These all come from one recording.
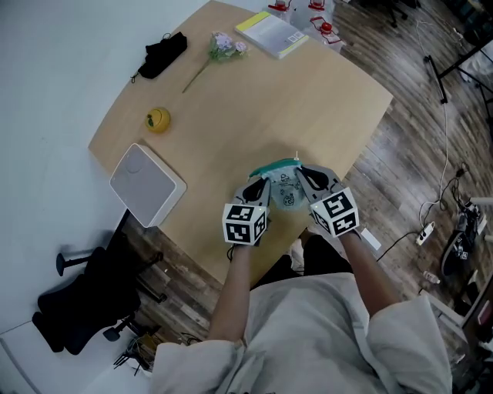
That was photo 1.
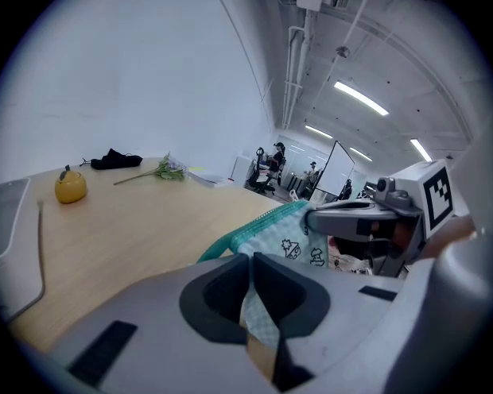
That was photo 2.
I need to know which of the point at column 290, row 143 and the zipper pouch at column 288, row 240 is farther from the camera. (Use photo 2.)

The point at column 290, row 143

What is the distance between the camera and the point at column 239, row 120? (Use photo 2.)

Roughly 1.68 m

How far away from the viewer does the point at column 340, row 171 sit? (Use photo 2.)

Roughly 1.98 m

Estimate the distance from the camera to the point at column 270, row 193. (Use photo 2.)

Roughly 3.49 m

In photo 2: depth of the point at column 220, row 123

Roughly 1.26 m

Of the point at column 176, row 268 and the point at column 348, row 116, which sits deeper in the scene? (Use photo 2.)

The point at column 348, row 116

